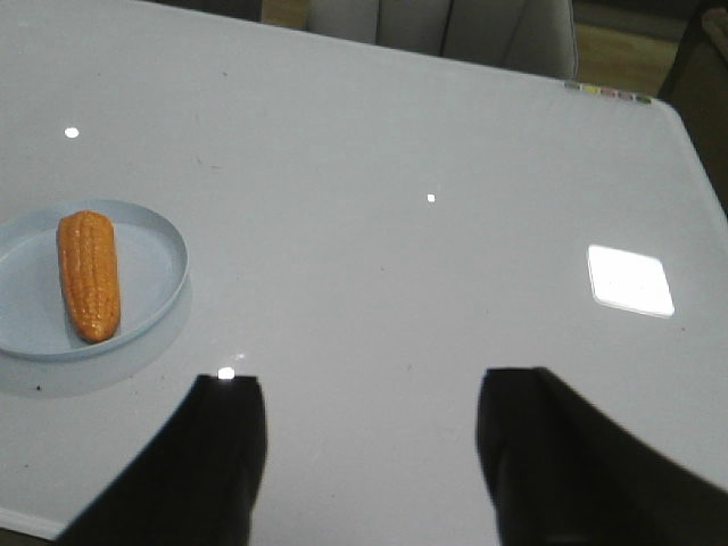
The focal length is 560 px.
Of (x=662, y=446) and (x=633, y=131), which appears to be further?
(x=633, y=131)

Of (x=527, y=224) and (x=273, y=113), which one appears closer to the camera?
(x=527, y=224)

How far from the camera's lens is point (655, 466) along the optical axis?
0.08 meters

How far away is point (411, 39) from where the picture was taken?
3.453 ft

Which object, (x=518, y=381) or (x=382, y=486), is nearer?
(x=518, y=381)

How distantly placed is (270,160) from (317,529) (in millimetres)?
425

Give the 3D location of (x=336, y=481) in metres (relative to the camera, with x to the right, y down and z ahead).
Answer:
(-0.017, 0.157, 0.398)

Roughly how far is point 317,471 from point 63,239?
0.953ft

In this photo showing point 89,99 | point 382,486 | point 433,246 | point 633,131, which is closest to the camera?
point 382,486

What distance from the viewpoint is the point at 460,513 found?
393 mm

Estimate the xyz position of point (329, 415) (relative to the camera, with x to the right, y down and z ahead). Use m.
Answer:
(-0.024, 0.121, 0.435)

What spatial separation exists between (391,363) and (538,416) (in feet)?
1.27

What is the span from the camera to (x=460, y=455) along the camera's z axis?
42.4 cm

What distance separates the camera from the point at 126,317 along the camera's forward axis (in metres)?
0.48

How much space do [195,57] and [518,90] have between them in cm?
48.9

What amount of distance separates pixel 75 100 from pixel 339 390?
1.721ft

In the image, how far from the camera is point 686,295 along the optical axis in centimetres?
58.4

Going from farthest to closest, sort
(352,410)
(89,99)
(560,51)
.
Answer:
(560,51), (89,99), (352,410)

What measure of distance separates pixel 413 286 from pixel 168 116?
0.39 m

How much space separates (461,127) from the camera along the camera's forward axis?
77.5 centimetres

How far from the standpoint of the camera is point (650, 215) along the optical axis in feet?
2.22

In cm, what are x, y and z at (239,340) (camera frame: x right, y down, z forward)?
(-10.2, 6.8, 47.5)

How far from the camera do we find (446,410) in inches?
17.72
